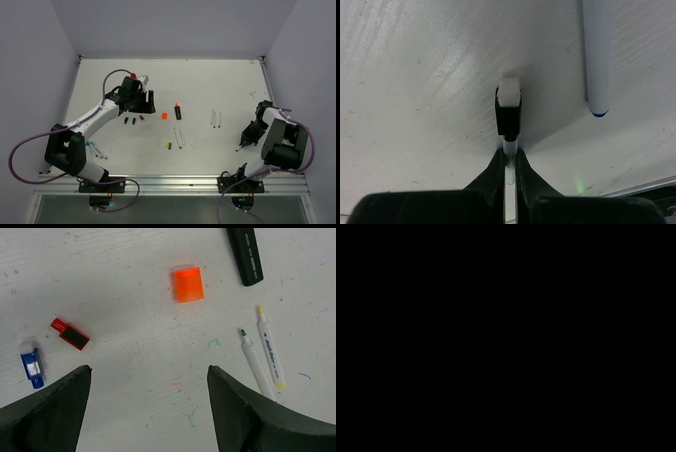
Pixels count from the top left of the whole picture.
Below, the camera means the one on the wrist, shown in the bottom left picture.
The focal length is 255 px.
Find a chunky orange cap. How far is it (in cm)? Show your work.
Pixel: (187, 283)
Opposite edges: (185, 269), (191, 300)
Span in the image = √((191 - 185)² + (300 - 269)²) = 32 px
Actual span ≈ 3.0 cm
Depth = focal length · actual span / span in the image = 255 · 3.0 / 32 = 23.9 cm
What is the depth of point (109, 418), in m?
0.26
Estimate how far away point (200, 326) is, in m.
0.27
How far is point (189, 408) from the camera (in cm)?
28.5
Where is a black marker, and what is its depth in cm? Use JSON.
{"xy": [244, 240], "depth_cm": 24.8}
